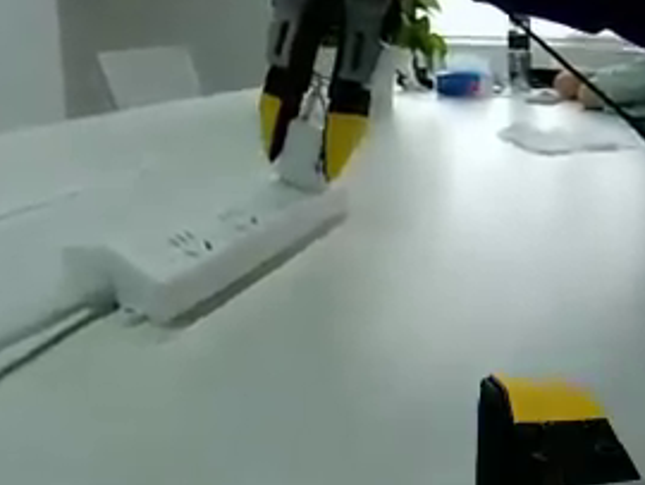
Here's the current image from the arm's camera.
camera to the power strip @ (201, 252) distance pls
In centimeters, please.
Roughly 27.3 centimeters
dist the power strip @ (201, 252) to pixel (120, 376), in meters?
Roughly 0.091 meters
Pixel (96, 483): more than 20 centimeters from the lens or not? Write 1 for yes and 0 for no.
0
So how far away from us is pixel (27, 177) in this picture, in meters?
Roughly 0.529 meters
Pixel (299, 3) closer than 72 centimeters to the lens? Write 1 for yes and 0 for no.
1
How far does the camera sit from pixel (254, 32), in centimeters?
Roughly 266.0 centimeters
